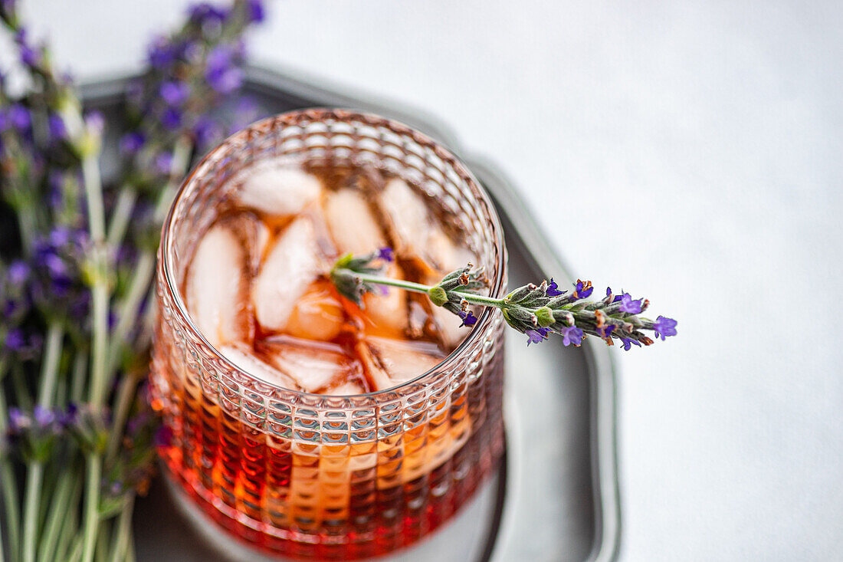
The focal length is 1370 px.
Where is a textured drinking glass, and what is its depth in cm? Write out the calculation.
Location: (329, 437)
Opposite edges: (326, 555), (329, 110)
Size in pixels = √((329 − 326)² + (555 − 110)²) = 445 px
Real size ≈ 11.4 cm
Distance from the camera = focal length × real size / size in pixels = 1370 × 11.4 / 445 = 35.1 cm
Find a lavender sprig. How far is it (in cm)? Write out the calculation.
Location: (517, 304)
Opposite edges: (330, 271), (674, 332)
Size in pixels = √((674 − 330)² + (332 − 271)²) = 349 px
Real size ≈ 7.7 cm
Distance from the camera = focal length × real size / size in pixels = 1370 × 7.7 / 349 = 30.2 cm
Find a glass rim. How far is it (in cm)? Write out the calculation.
Location: (320, 117)
Opposite edges: (161, 231), (503, 236)
Size in pixels = √((503 − 161)² + (236 − 231)²) = 342 px
Real size ≈ 8.7 cm
Distance from the camera = focal length × real size / size in pixels = 1370 × 8.7 / 342 = 34.9 cm
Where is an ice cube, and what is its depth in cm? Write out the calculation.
Location: (219, 287)
Opposite edges: (216, 225), (224, 343)
Size in pixels = √((224 − 216)² + (343 − 225)²) = 118 px
Real size ≈ 3.0 cm
Distance from the camera = focal length × real size / size in pixels = 1370 × 3.0 / 118 = 34.8 cm
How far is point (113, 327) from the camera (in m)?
0.40
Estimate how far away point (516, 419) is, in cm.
40.5
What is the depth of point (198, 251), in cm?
35.8
